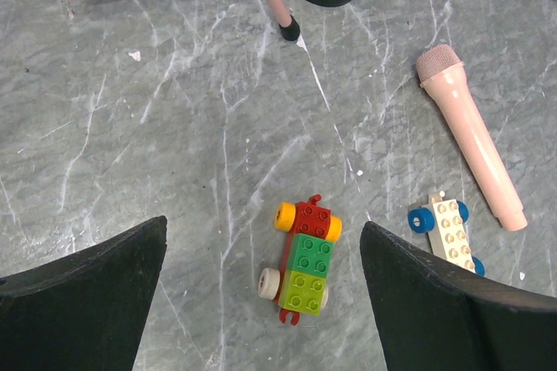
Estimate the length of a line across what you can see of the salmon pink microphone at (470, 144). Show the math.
Actual span: about 23.0 cm
Endpoints: (431, 49), (506, 229)
Span in pixels = sqrt((506 - 431)^2 + (229 - 49)^2) = 195 px
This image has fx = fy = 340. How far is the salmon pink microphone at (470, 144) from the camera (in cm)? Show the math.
Distance = focal length * actual span / span in pixels = 340 * 23.0 / 195 = 40.1 cm
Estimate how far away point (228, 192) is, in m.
0.326
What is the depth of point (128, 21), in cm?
32.9
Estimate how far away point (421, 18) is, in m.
0.436
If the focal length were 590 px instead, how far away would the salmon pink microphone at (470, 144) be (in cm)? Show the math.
Distance = focal length * actual span / span in pixels = 590 * 23.0 / 195 = 69.6 cm
